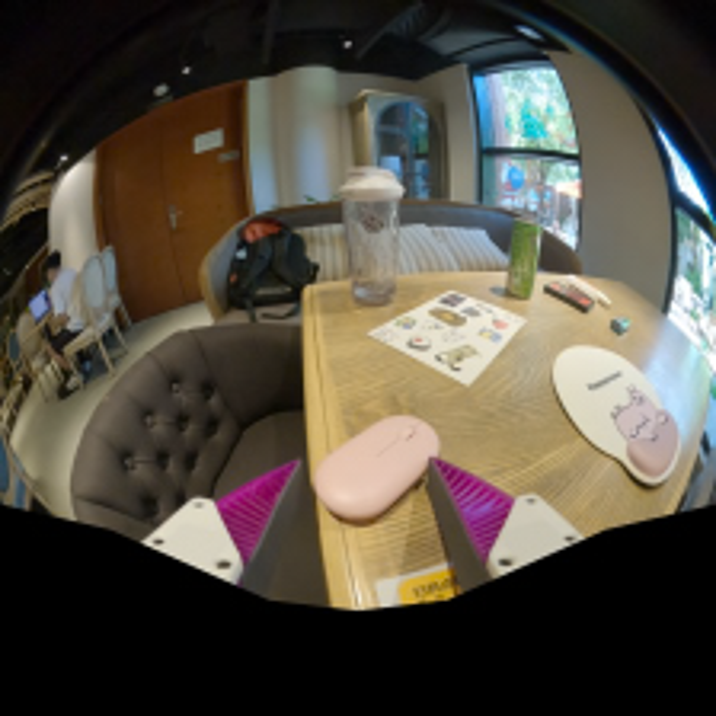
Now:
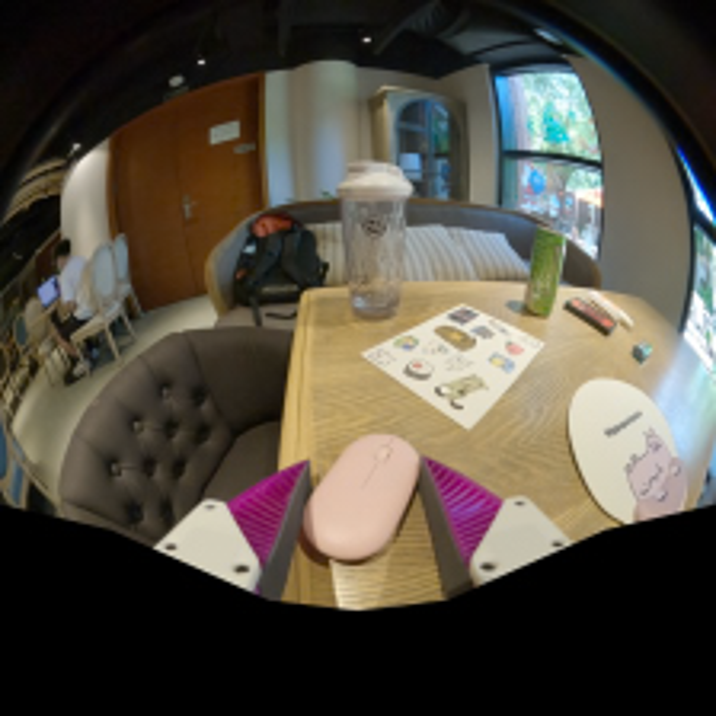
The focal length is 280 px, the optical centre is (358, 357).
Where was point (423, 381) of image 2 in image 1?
[424, 351]
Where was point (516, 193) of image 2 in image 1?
[495, 190]
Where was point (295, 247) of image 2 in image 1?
[285, 250]
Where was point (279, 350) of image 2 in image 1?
[284, 342]
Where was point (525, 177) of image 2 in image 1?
[504, 173]
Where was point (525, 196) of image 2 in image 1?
[505, 192]
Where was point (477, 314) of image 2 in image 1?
[465, 298]
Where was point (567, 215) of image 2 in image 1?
[546, 209]
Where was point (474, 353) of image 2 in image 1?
[466, 328]
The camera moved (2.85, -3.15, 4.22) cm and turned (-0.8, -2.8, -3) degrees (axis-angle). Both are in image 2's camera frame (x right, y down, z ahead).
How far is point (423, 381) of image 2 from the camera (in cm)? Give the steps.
Same point in image 1: (424, 351)
Lens distortion: small
With the camera's turn undone = (424, 351) rotated by (0.8, 2.8, 3) degrees = (439, 351)
Parallax in y = 351 - 381 = -30 px
Pixels from centre = 351 - 357 = -6 px
Depth = (focal length · move down - pixels from centre · move ahead) / parallax = (280 · (-3.15) - (-6) · 4.22) / (-30) = (-882 - (-25.32)) / (-30) = -856.68 / (-30) = 28.6 cm
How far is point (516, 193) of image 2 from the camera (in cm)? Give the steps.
Same point in image 1: (495, 190)
Lens distortion: too large to triangulate
Estimated depth ≈ 176.7 cm
